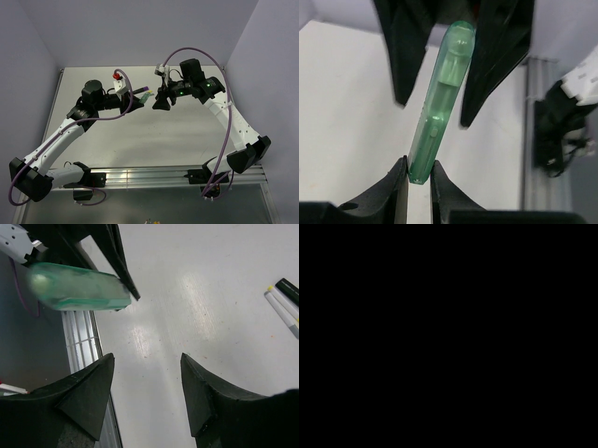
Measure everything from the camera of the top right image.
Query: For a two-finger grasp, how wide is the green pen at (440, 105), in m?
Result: 0.014 m
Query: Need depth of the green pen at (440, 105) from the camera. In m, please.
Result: 0.103 m
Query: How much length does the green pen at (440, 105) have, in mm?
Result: 80 mm
